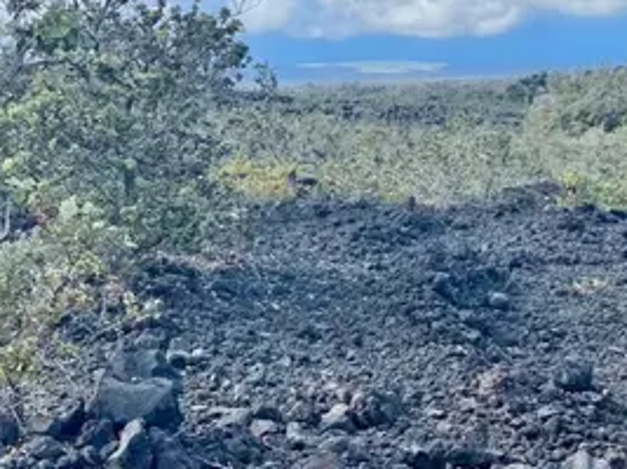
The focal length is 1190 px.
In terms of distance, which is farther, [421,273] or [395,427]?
[421,273]

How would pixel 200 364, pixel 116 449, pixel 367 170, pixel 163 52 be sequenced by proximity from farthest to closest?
pixel 367 170 > pixel 163 52 > pixel 200 364 > pixel 116 449

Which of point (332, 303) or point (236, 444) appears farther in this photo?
point (332, 303)

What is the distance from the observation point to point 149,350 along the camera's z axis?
267 inches

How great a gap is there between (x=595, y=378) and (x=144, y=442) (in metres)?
3.17

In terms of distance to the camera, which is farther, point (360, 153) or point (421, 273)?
point (360, 153)

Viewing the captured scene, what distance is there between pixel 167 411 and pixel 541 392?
85.7 inches

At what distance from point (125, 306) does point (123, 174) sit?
2071mm

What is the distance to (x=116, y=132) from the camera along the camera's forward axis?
901 cm

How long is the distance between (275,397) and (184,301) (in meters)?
2.05

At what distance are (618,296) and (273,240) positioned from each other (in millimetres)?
3252

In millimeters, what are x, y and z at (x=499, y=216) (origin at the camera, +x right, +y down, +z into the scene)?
(2002, -194, 12937)

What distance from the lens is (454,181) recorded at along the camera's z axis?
50.0 ft

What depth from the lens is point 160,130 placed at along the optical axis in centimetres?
990

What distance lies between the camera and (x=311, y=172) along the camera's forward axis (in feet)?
51.8

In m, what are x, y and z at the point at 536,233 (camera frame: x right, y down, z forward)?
(2.19, -0.02, 11.81)

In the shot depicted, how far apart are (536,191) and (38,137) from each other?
301 inches

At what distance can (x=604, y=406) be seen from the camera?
6.60 m

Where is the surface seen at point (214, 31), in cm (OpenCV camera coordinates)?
(-88, -180, 1051)

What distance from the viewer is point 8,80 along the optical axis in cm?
522

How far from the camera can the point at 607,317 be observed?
28.4ft

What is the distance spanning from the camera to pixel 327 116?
27323 mm

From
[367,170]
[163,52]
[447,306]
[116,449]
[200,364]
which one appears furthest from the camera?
[367,170]
